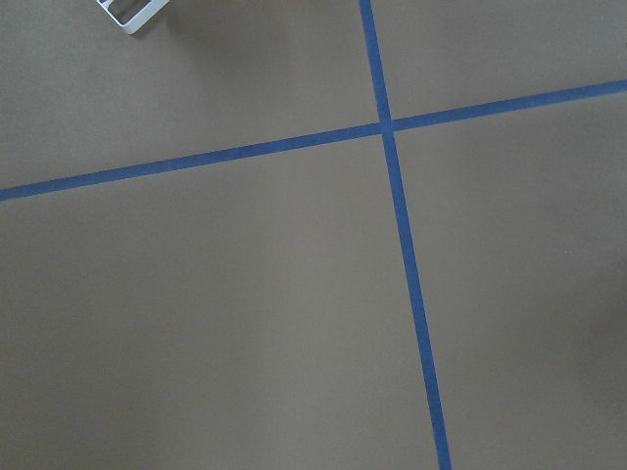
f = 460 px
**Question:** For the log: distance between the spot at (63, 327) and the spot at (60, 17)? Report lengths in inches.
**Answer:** ~10.9 inches

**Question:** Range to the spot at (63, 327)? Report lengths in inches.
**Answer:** ~15.6 inches

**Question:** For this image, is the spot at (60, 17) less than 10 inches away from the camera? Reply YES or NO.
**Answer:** NO

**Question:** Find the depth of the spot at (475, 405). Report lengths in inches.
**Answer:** ~14.7 inches

